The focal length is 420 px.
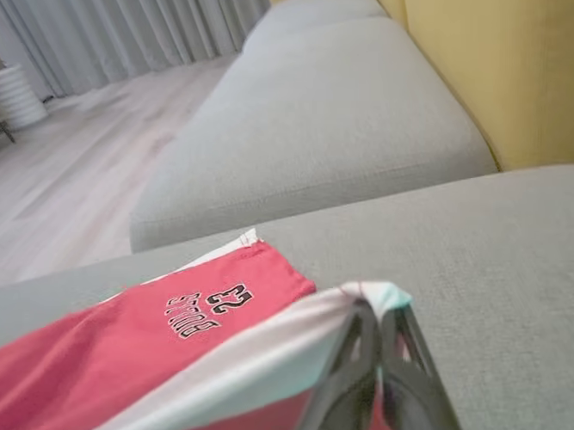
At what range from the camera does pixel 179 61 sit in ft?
12.166

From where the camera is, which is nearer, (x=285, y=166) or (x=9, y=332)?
(x=9, y=332)

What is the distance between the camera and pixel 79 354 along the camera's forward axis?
312mm

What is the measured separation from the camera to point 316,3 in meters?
2.047

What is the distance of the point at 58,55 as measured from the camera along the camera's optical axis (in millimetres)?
3772

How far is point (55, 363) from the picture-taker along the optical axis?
0.992 ft

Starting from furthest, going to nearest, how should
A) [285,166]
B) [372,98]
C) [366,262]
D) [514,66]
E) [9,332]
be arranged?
[372,98]
[285,166]
[514,66]
[9,332]
[366,262]

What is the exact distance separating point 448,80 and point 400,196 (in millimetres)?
505

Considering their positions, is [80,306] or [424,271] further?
[80,306]

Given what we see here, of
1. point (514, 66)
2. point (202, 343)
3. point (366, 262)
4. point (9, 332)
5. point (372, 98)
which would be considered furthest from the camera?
point (372, 98)

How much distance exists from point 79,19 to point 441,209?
3900mm

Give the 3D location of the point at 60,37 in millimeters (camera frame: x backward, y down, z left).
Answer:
(-3705, -1302, 1650)

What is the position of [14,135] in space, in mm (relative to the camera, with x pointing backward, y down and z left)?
(-3164, -490, 1719)

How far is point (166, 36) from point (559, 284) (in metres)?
3.796

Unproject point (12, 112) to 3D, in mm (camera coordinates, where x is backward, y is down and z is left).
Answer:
(-3136, -629, 1705)

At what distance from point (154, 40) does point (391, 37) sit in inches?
115.68

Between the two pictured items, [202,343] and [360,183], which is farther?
[360,183]

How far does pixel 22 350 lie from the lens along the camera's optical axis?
0.323 meters

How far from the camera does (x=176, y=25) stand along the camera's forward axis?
3.584 metres

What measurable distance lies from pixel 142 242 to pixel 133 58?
135.83 inches

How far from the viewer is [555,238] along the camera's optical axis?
30.5 centimetres

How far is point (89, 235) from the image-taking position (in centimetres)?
153.1

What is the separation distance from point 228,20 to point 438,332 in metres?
3.642
